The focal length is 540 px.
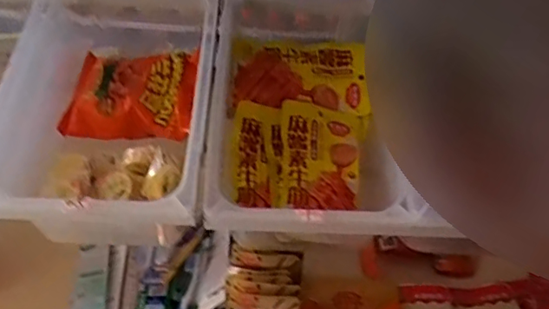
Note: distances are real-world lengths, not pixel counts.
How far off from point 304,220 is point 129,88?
0.987 feet

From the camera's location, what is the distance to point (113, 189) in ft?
1.87

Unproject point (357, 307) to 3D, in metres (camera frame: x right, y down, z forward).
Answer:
(0.118, 0.217, 0.759)

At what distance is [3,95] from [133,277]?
323 mm

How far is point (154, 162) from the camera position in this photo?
53.4 centimetres

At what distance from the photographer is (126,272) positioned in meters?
0.77

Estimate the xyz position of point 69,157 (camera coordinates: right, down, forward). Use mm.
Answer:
(-231, 3, 604)

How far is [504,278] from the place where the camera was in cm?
81.2

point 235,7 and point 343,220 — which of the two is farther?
point 235,7

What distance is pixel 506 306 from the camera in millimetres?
783

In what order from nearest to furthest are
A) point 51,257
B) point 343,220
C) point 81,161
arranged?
point 343,220
point 81,161
point 51,257

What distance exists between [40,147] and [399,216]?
1.321 ft

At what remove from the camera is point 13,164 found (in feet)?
1.82

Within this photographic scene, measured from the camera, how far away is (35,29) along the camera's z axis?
0.62m

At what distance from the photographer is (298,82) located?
0.66 metres

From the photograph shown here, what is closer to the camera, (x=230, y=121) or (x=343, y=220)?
(x=343, y=220)

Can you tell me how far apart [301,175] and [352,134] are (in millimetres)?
99

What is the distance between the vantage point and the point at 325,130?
2.111 feet

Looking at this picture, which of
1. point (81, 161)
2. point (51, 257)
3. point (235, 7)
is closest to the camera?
point (81, 161)

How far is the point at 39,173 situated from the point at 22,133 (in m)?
0.05

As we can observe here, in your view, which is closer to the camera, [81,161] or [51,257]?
[81,161]

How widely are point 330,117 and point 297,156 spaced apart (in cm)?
7.5

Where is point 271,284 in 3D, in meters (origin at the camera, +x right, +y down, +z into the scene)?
(-0.003, 0.149, 0.617)
